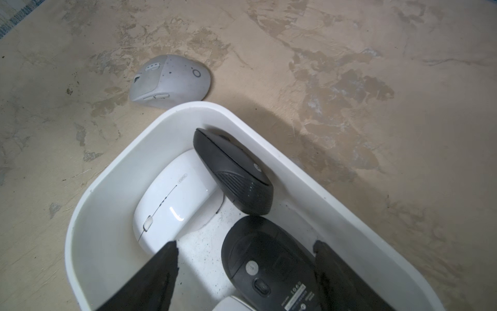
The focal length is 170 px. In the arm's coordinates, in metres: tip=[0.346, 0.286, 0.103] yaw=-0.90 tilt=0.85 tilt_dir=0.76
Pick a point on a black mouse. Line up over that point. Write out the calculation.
Black mouse: pixel (269, 266)
Going straight down, the gripper lands at: (253, 245)
Error right in the picture ≈ 0.012 m
Error up in the picture ≈ -0.014 m
Picture right, in the arm's axes = (cos(yaw), sin(yaw)) = (cos(-0.90), sin(-0.90)) = (0.622, -0.783)
Picture up, in the arm's axes = (-sin(yaw), cos(yaw)) = (0.783, 0.622)
Move = error right × picture right + error up × picture up = 0.012 × (0.622, -0.783) + (-0.014) × (0.783, 0.622) = (-0.003, -0.018) m
New position = tip + move = (0.346, 0.286) + (-0.003, -0.018) = (0.343, 0.268) m
Length of the move = √((-0.003)² + (-0.018)²) = 0.018 m
Lined up before the move (within 0.02 m)? 0.018 < 0.02, so yes
